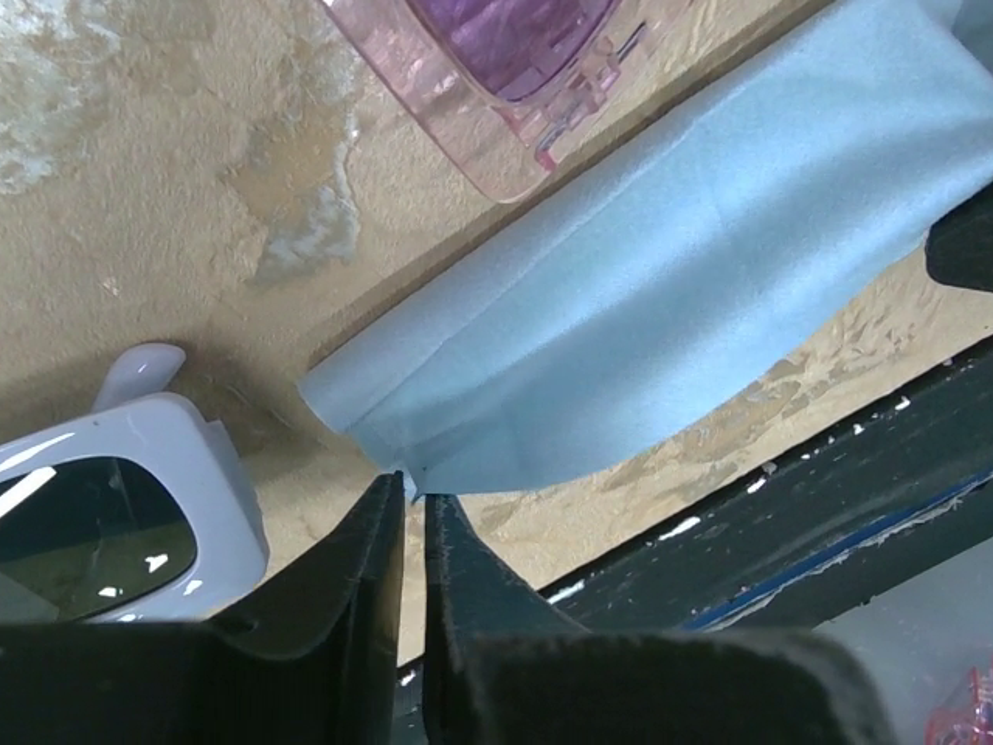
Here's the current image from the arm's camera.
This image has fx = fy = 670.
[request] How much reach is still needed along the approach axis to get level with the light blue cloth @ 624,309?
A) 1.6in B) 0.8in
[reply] B)
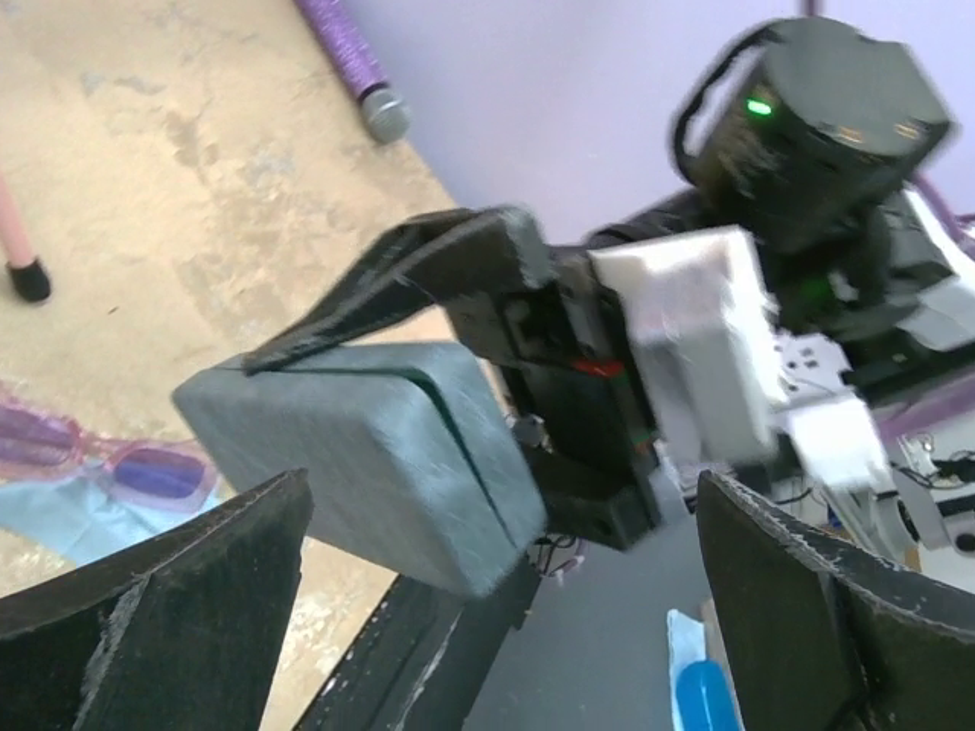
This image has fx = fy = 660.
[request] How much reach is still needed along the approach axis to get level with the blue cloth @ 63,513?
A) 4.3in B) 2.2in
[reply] A)
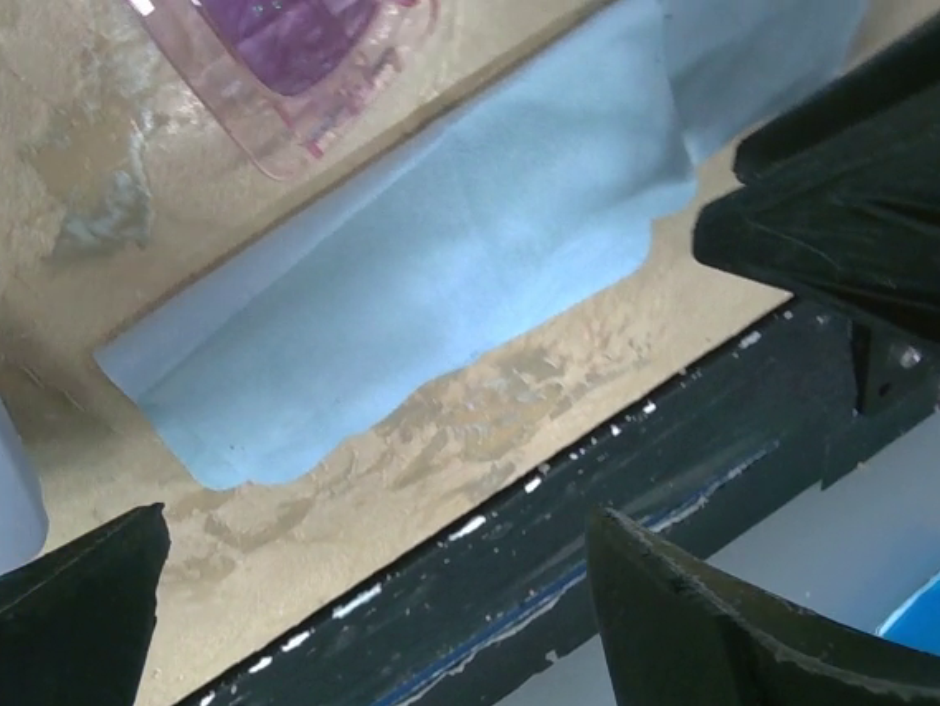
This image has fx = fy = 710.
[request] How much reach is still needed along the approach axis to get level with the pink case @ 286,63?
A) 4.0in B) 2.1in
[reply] B)
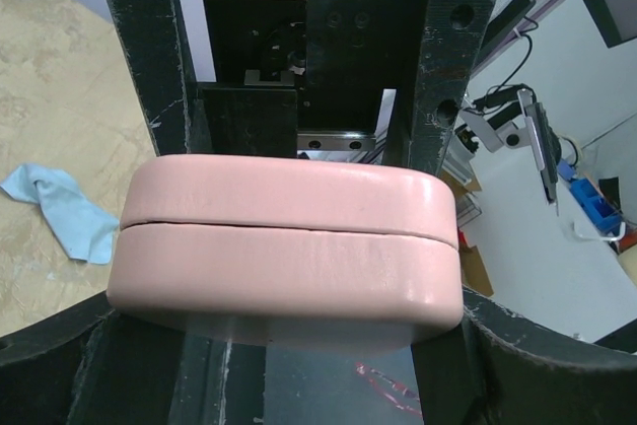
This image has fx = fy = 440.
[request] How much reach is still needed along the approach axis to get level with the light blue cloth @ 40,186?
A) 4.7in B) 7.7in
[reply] B)
